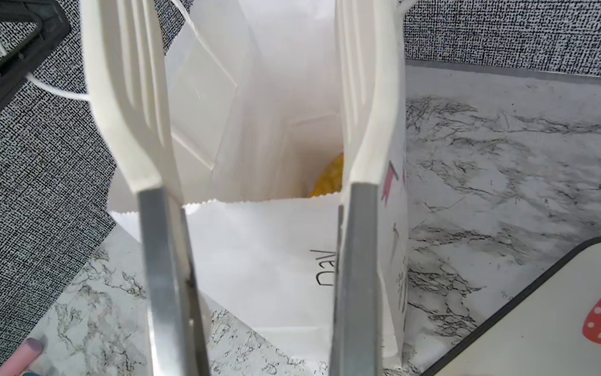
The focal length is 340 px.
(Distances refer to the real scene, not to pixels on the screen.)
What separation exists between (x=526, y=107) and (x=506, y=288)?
224mm

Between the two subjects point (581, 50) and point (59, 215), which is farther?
point (59, 215)

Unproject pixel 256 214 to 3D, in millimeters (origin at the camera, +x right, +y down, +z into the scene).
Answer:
(-18, 10, 133)

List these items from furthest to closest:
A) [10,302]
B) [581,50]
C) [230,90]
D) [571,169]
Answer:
1. [10,302]
2. [581,50]
3. [571,169]
4. [230,90]

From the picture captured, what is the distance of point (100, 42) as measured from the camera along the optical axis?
2.60 inches

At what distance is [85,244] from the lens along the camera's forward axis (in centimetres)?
58.3

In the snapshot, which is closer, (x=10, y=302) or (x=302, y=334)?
(x=302, y=334)

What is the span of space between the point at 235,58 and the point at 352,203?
23.3 cm

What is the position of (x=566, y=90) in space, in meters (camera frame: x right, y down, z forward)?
(0.315, -0.107, 0.441)

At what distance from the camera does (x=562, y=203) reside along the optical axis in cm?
36.7

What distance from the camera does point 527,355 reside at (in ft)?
0.972

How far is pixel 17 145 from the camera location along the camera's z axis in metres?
0.473

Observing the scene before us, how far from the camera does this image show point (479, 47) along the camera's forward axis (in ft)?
1.697

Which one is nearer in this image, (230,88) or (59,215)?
(230,88)

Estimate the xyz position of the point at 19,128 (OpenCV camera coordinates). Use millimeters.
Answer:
(-409, -80, 471)

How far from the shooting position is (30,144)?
48.6cm

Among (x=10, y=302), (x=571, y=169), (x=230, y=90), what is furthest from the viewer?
(x=10, y=302)

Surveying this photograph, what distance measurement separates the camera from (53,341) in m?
0.453

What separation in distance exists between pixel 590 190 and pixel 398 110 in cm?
40.0

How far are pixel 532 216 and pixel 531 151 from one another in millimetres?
81

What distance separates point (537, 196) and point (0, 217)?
2.299 feet

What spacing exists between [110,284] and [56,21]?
39.7cm

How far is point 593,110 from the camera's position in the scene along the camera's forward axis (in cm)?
41.7
